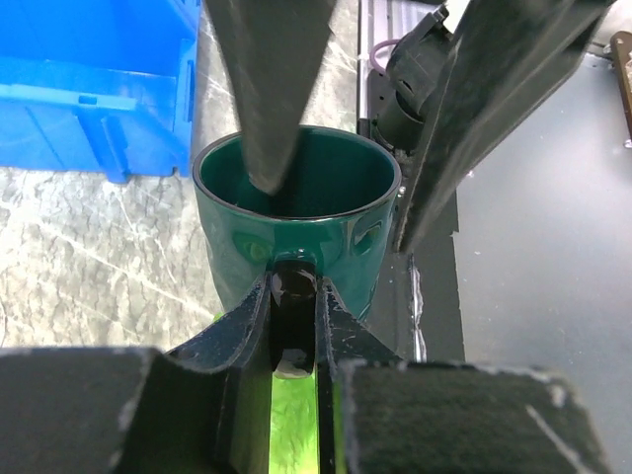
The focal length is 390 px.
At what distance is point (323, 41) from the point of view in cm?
12.5

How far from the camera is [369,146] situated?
0.631ft

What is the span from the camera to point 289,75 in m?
0.121

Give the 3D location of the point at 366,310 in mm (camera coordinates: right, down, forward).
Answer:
(26, 35, 193)

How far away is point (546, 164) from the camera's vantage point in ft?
1.736

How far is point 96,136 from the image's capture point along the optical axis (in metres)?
0.305

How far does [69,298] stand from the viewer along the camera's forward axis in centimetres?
31.9

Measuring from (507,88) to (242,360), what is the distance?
3.14 inches

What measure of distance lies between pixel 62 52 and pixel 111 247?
21.5 cm

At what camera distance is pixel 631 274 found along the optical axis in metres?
0.492

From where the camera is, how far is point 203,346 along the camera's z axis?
81 millimetres

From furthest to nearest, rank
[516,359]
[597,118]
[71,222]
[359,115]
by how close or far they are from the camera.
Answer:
[597,118]
[359,115]
[516,359]
[71,222]

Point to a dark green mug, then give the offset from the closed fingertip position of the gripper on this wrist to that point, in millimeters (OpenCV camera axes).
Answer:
(297,232), offset (0, -20, -12)

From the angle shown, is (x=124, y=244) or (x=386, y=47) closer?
(x=124, y=244)

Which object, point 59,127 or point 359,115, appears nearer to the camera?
point 59,127

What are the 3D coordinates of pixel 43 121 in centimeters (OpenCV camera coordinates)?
(-20.4, -8.9, 28.8)

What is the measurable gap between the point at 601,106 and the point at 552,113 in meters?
0.112

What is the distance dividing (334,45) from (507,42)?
1.626 ft
